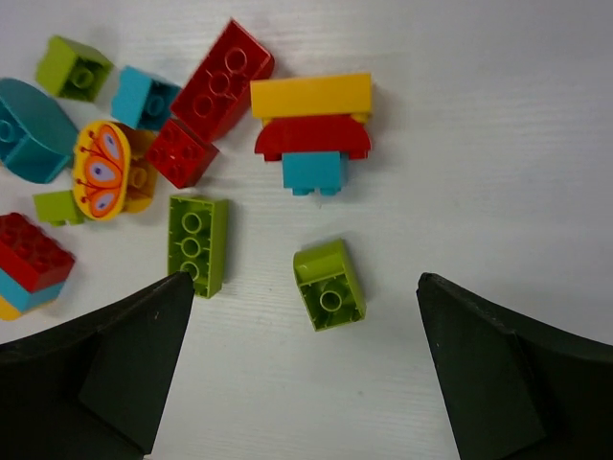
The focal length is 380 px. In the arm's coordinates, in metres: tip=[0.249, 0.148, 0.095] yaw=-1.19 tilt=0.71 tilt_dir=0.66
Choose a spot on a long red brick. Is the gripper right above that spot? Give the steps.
Long red brick: pixel (222, 81)
Where the gripper would land: (339, 236)
Error right in the image ≈ -0.063 m
Error up in the image ≈ 0.091 m
Image right, in the arm's axes = (cos(yaw), sin(yaw)) = (cos(-1.19), sin(-1.19)) = (0.372, -0.928)
Image up, in the arm's axes = (-sin(yaw), cos(yaw)) = (0.928, 0.372)
Move = error right × image right + error up × image up = -0.063 × (0.372, -0.928) + 0.091 × (0.928, 0.372) = (0.061, 0.092) m
Goal = tip + move = (0.249, 0.148) + (0.061, 0.092) = (0.310, 0.240) m
Length of the move = √(0.061² + 0.092²) = 0.110 m
Lined up (within 0.02 m)? 0.110 ≥ 0.02, so no
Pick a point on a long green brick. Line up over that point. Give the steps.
Long green brick: pixel (196, 243)
Where the gripper would land: (339, 236)
Error right in the image ≈ -0.085 m
Error up in the image ≈ -0.004 m
Image right, in the arm's axes = (cos(yaw), sin(yaw)) = (cos(-1.19), sin(-1.19)) = (0.372, -0.928)
Image up, in the arm's axes = (-sin(yaw), cos(yaw)) = (0.928, 0.372)
Move = error right × image right + error up × image up = -0.085 × (0.372, -0.928) + (-0.004) × (0.928, 0.372) = (-0.035, 0.077) m
Goal = tip + move = (0.249, 0.148) + (-0.035, 0.077) = (0.214, 0.225) m
Length of the move = √((-0.035)² + 0.077²) = 0.085 m
Lined up before the move (within 0.02 m)? 0.085 ≥ 0.02, so no
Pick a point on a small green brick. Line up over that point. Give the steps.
Small green brick: pixel (329, 285)
Where the gripper would land: (339, 236)
Error right in the image ≈ -0.004 m
Error up in the image ≈ -0.028 m
Image right, in the arm's axes = (cos(yaw), sin(yaw)) = (cos(-1.19), sin(-1.19)) = (0.372, -0.928)
Image up, in the arm's axes = (-sin(yaw), cos(yaw)) = (0.928, 0.372)
Move = error right × image right + error up × image up = -0.004 × (0.372, -0.928) + (-0.028) × (0.928, 0.372) = (-0.027, -0.007) m
Goal = tip + move = (0.249, 0.148) + (-0.027, -0.007) = (0.222, 0.141) m
Length of the move = √((-0.027)² + (-0.007)²) = 0.028 m
Lined up before the move (within 0.02 m)? 0.028 ≥ 0.02, so no
